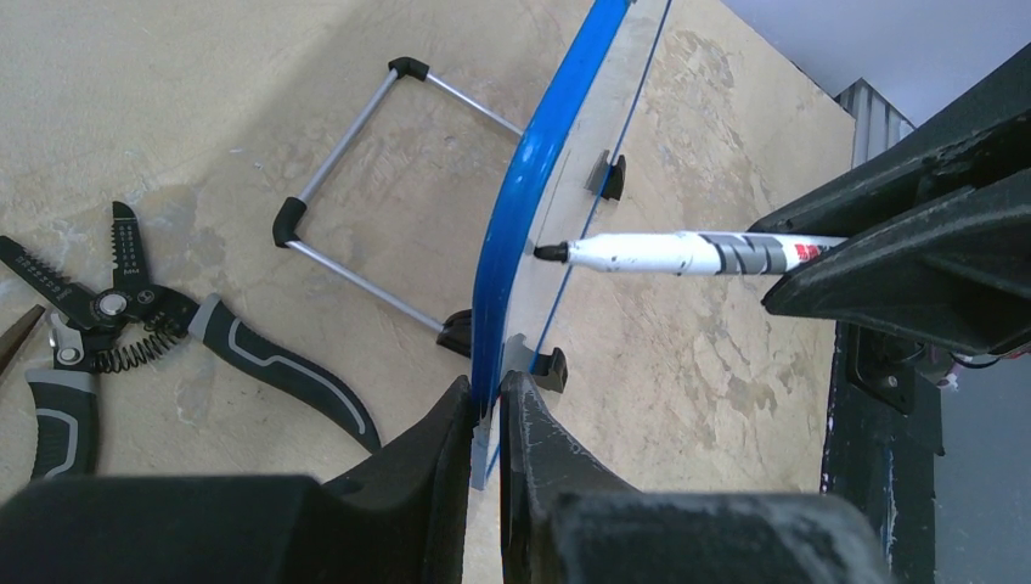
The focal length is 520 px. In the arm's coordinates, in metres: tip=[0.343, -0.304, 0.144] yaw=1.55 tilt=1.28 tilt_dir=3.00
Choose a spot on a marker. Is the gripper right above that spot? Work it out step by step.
Marker: at (685, 252)
Spot straight below the gripper: (405, 444)
Error right in the image ≈ 0.020 m
Error up in the image ≈ 0.015 m
Image right, in the arm's axes = (cos(yaw), sin(yaw)) = (cos(1.55), sin(1.55)) = (0.021, 1.000)
Image up, in the arm's axes = (-sin(yaw), cos(yaw)) = (-1.000, 0.021)
Move = error right * image right + error up * image up = 0.020 * (0.021, 1.000) + 0.015 * (-1.000, 0.021) = (-0.015, 0.020) m
Target = tip + move = (0.343, -0.304) + (-0.015, 0.020) = (0.328, -0.284) m
Distance to move = sqrt((-0.015)^2 + 0.020^2) = 0.025 m
Lined up (within 0.02 m)? 0.025 >= 0.02, so no
